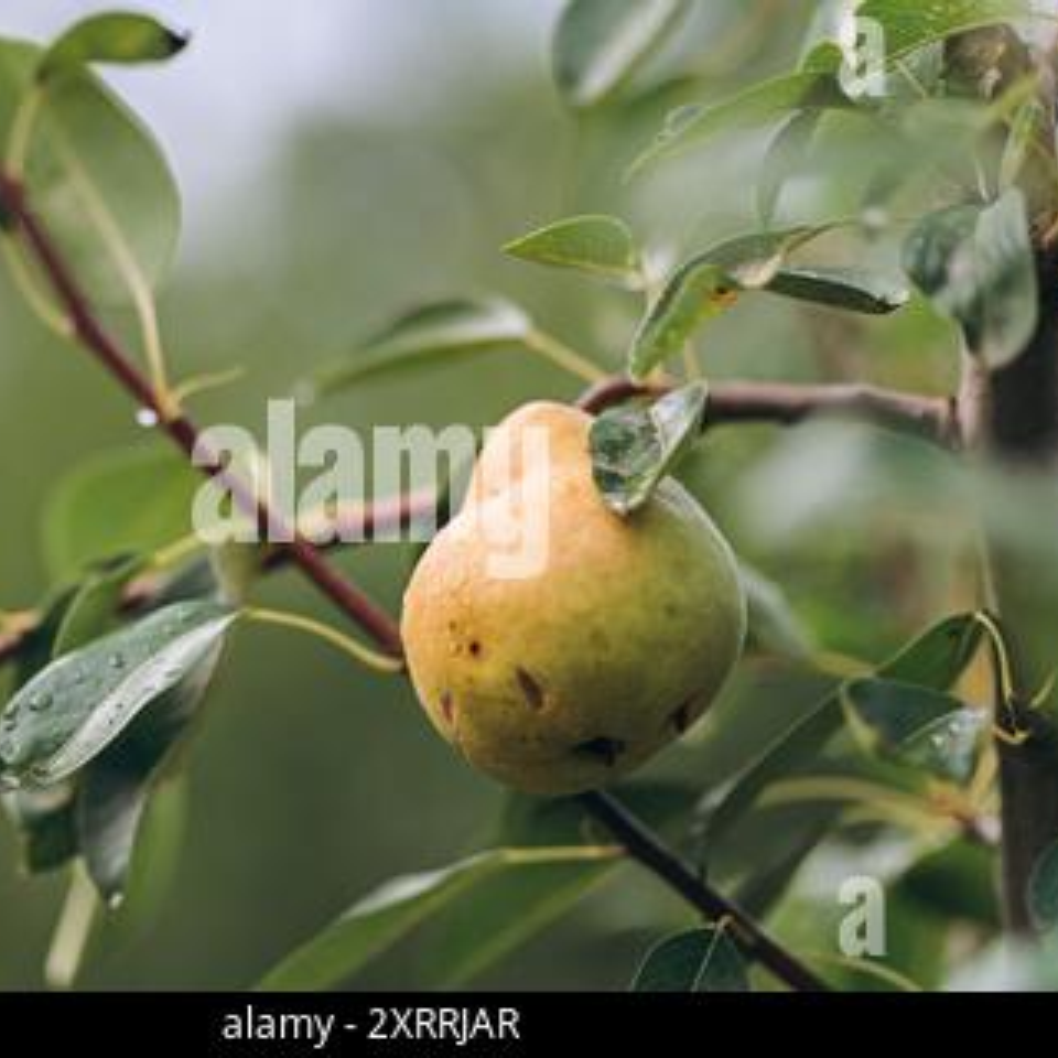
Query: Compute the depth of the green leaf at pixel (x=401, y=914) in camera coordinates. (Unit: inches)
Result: Estimated at 34.2 inches.
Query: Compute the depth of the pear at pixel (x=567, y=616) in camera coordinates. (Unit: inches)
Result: Estimated at 27.0 inches.
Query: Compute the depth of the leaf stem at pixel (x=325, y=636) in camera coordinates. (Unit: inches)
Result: Estimated at 30.7 inches.
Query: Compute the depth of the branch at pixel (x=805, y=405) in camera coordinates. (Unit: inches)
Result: Estimated at 31.4 inches.
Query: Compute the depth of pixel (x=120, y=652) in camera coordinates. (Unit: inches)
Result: Estimated at 29.0 inches.
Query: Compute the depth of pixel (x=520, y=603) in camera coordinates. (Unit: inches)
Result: Estimated at 27.0 inches.
